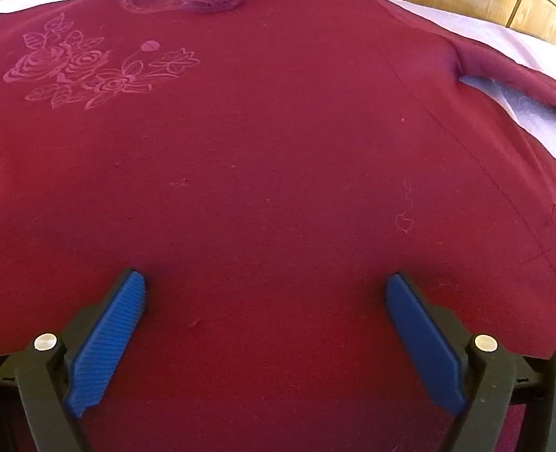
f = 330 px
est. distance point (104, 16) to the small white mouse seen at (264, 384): no small white mouse in view
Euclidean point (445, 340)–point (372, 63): 19 cm
